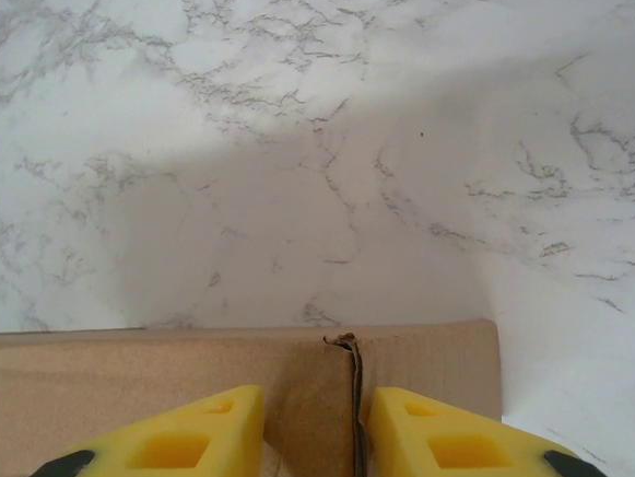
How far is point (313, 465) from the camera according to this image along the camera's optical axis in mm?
88

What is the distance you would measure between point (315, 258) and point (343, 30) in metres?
0.146

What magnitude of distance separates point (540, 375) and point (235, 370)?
0.171 metres

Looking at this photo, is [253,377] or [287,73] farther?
[287,73]

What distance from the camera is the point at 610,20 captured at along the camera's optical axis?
0.200 m

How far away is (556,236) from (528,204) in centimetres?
2.1

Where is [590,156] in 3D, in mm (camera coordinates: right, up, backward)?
(129, 38, -202)

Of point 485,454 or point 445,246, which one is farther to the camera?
point 445,246

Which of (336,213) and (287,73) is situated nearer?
(336,213)

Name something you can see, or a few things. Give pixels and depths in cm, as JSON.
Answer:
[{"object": "box", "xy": [131, 382], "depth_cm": 12.5}]

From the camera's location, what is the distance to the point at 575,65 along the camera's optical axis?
0.678 feet

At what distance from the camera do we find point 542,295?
21.0 centimetres

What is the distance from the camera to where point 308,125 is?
0.932ft

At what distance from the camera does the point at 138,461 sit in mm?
65

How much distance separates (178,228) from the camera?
34.4cm

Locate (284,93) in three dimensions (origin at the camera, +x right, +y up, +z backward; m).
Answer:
(-0.022, 0.099, -0.295)

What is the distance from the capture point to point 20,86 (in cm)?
48.8

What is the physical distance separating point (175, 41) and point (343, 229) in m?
0.224
